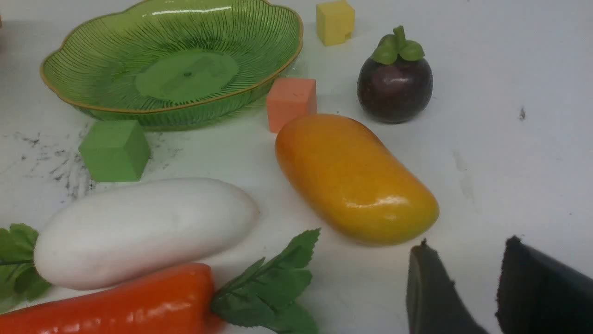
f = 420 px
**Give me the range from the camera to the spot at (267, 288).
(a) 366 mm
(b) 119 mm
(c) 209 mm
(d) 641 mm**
c

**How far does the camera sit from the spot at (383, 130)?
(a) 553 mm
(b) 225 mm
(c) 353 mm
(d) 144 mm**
c

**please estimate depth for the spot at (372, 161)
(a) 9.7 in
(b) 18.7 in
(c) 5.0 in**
a

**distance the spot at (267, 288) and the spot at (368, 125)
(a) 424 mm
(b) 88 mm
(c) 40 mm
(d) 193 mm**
d

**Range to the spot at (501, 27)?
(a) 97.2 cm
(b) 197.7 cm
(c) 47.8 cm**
c

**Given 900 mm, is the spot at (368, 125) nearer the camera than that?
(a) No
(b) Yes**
b

